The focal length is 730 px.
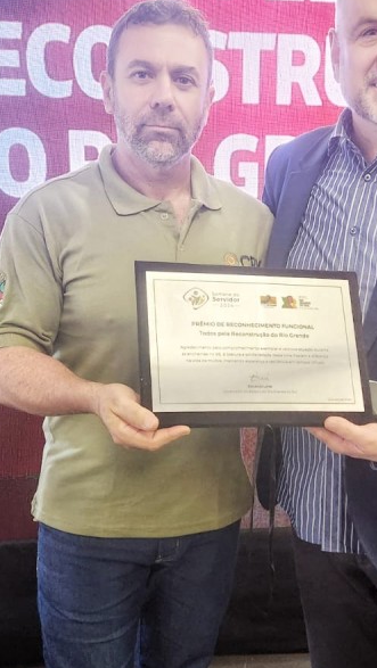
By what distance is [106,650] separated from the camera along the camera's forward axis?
1.55 metres

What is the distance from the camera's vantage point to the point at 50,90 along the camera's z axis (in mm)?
2330

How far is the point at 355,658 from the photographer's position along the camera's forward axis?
1659mm

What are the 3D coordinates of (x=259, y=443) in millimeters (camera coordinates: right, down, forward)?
(174, 265, 1800)

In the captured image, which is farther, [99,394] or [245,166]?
[245,166]

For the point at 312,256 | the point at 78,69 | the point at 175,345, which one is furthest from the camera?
the point at 78,69

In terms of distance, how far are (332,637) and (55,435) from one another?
764 millimetres

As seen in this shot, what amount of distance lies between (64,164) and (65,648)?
1471mm

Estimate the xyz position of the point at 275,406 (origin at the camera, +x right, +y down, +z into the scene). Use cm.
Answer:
(16, 13, 133)

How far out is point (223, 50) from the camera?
2353mm

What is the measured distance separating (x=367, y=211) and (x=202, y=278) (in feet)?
1.34

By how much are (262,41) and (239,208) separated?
38.2 inches

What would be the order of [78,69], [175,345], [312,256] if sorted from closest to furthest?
[175,345] < [312,256] < [78,69]

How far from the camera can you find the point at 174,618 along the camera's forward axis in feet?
5.39

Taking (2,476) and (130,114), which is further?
(2,476)

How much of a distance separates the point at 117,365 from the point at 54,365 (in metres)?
0.14

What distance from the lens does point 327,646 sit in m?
1.68

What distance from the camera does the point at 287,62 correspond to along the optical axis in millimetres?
2365

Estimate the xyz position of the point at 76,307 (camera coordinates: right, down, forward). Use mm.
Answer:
(-226, -55, 1502)

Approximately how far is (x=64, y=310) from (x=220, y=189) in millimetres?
462

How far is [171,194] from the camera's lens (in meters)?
1.60

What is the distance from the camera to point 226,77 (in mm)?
2368

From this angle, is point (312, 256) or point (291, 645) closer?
point (312, 256)
